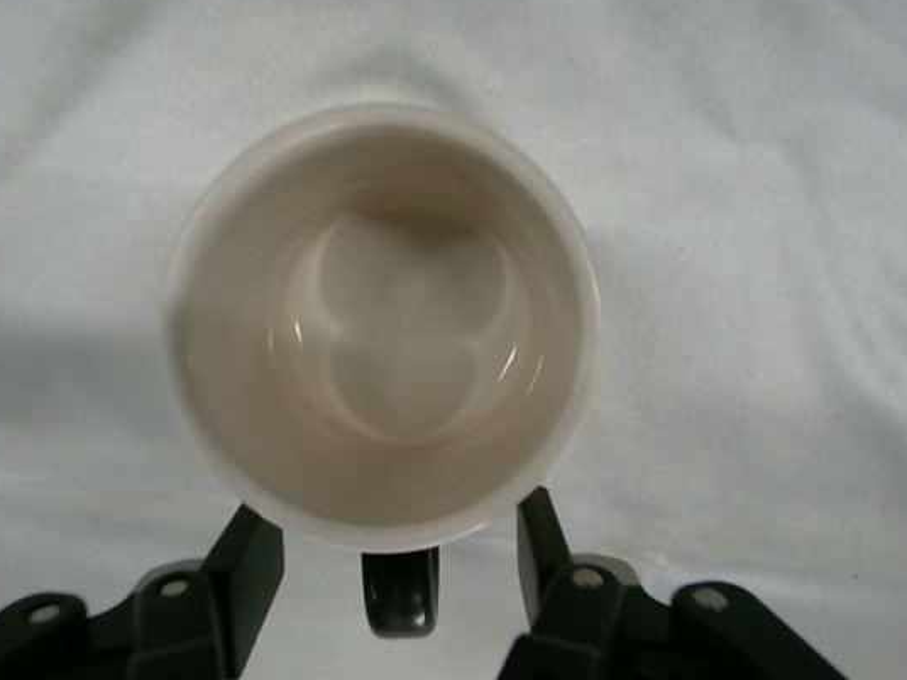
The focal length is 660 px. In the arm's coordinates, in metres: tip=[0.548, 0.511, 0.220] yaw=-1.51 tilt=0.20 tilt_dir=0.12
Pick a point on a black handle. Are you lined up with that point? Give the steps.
Black handle: at (401, 597)
Going straight down, the gripper lands at: (399, 514)
Gap right in the picture ~ -0.002 m
Gap up in the picture ~ -0.029 m
Picture right, in the arm's axes = (cos(yaw), sin(yaw)) = (cos(-1.51), sin(-1.51)) = (0.061, -0.998)
Picture up, in the arm's axes = (-sin(yaw), cos(yaw)) = (0.998, 0.061)
Move = gap right * picture right + gap up * picture up = -0.002 * (0.061, -0.998) + (-0.029) * (0.998, 0.061) = (-0.029, 0.000) m
Target = tip + move = (0.548, 0.511) + (-0.029, 0.000) = (0.519, 0.511) m
Distance to move = sqrt((-0.029)**2 + 0.000**2) = 0.029 m
Lined up (within 0.02 m)? 0.029 >= 0.02, so no
